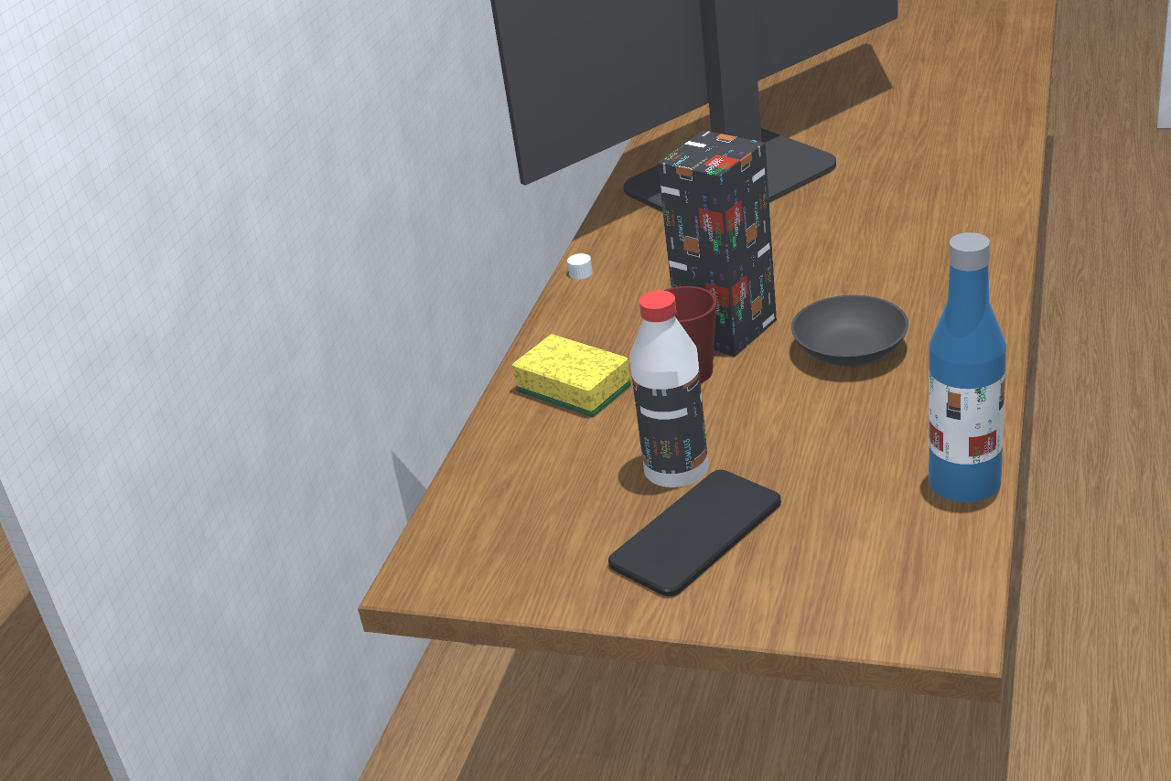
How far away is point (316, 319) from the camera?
5.826ft

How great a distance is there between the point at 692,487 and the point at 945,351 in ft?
0.829

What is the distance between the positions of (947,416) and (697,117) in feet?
2.813

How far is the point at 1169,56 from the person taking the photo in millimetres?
3118

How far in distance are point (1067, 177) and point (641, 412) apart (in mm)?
2082

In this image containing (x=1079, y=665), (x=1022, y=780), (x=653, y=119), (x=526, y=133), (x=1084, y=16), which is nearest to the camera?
(x=526, y=133)

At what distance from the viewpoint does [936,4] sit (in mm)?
2192

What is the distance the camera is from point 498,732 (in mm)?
1996

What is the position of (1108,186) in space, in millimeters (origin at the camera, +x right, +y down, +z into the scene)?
(1061, -415, 3034)

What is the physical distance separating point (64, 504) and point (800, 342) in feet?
2.277

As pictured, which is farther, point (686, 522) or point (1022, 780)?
point (1022, 780)

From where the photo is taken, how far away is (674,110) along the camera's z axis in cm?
170.2

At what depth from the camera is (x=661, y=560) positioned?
4.018ft

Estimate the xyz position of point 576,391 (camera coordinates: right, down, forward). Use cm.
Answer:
(-0.8, 0.1, 141.5)

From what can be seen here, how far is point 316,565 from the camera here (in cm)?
181.3

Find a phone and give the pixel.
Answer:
(693, 532)

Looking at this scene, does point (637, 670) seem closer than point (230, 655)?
No

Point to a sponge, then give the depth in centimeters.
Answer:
(572, 375), 142.5 centimeters

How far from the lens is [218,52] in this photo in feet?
5.053
